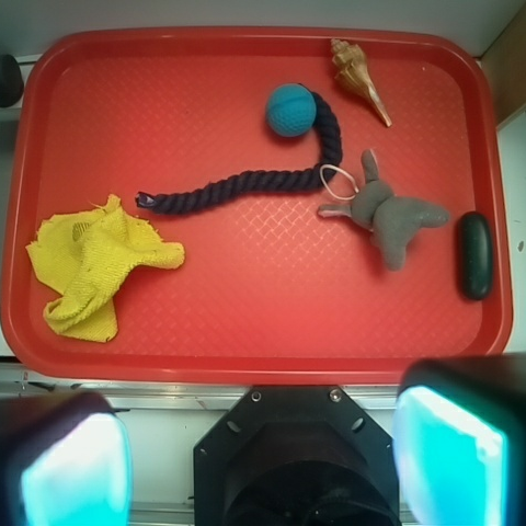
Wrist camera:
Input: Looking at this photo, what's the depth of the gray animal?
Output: approx. 25.8 centimetres
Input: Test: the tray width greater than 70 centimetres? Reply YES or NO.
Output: NO
